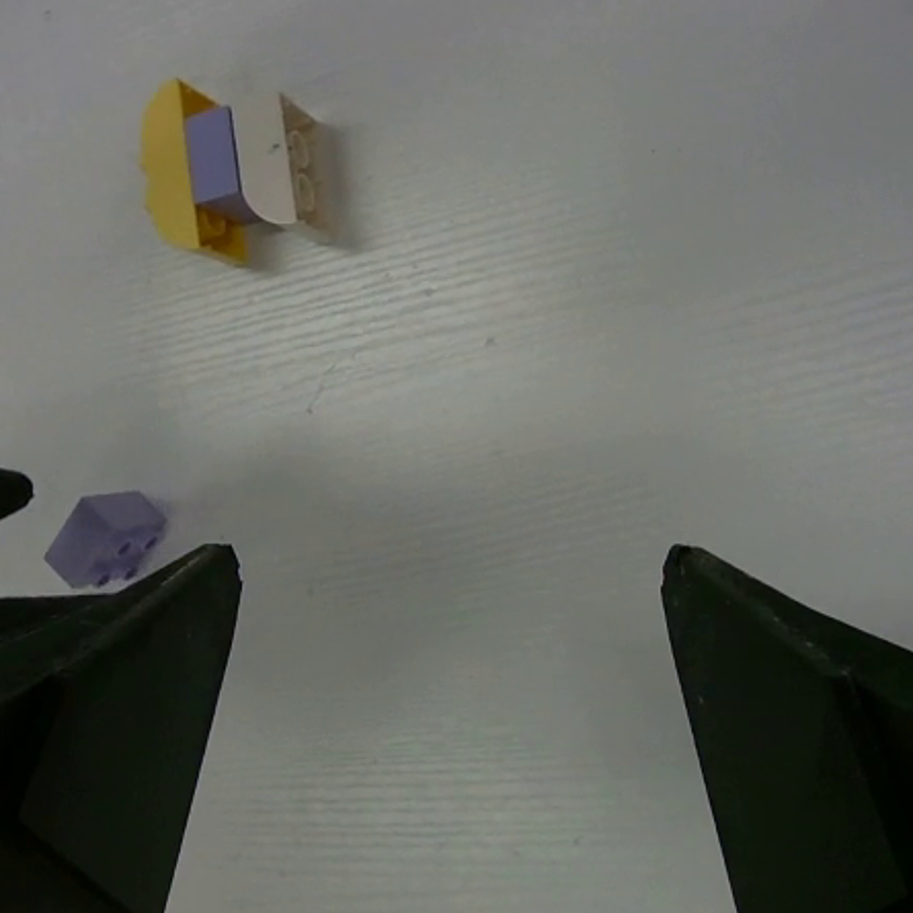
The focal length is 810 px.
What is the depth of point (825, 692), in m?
0.084
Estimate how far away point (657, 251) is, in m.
0.263
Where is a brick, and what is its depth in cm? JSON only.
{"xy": [107, 540], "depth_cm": 30.1}
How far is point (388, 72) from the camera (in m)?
0.292
